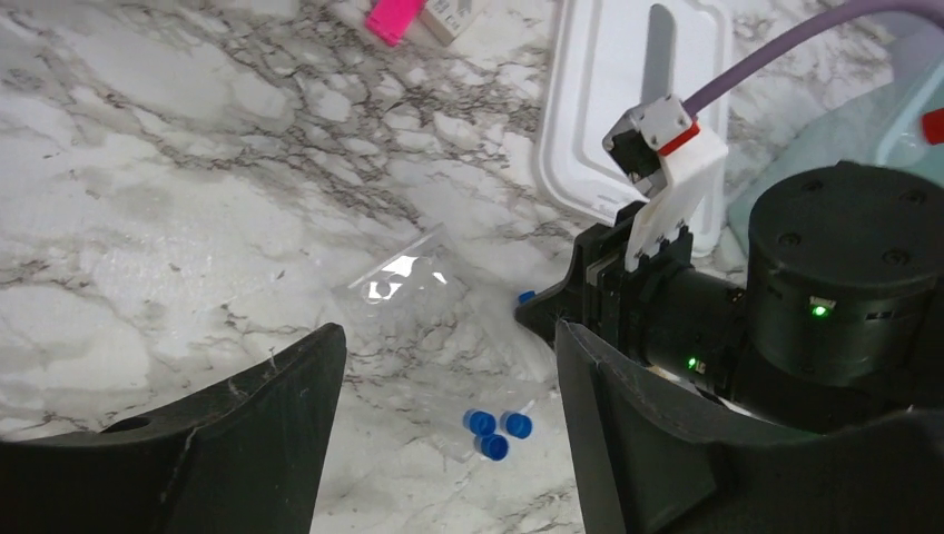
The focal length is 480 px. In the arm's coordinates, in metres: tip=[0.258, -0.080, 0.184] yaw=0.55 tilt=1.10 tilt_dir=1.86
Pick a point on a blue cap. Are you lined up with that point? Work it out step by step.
Blue cap: pixel (490, 444)
Where the gripper would land if it went straight down: (334, 344)
Error right in the picture ≈ 0.063 m
Error up in the picture ≈ -0.052 m
Picture right, in the arm's axes = (cos(yaw), sin(yaw)) = (cos(0.55), sin(0.55)) = (0.853, 0.523)
Picture up, in the arm's axes = (-sin(yaw), cos(yaw)) = (-0.523, 0.853)
Move = error right × picture right + error up × picture up = 0.063 × (0.853, 0.523) + (-0.052) × (-0.523, 0.853) = (0.081, -0.011) m
Target = tip + move = (0.258, -0.080) + (0.081, -0.011) = (0.339, -0.091) m
Distance to move = √(0.081² + (-0.011)²) = 0.082 m
Lined up (within 0.02 m)? 0.082 ≥ 0.02, so no
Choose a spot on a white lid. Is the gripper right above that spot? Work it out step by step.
White lid: pixel (605, 39)
Where the gripper would land if it went straight down: (334, 344)
Error right in the picture ≈ 0.217 m
Error up in the picture ≈ 0.267 m
Picture right, in the arm's axes = (cos(yaw), sin(yaw)) = (cos(0.55), sin(0.55)) = (0.853, 0.523)
Picture up, in the arm's axes = (-sin(yaw), cos(yaw)) = (-0.523, 0.853)
Move = error right × picture right + error up × picture up = 0.217 × (0.853, 0.523) + 0.267 × (-0.523, 0.853) = (0.045, 0.341) m
Target = tip + move = (0.258, -0.080) + (0.045, 0.341) = (0.303, 0.261) m
Distance to move = √(0.045² + 0.341²) = 0.344 m
Lined up (within 0.02 m)? 0.344 ≥ 0.02, so no
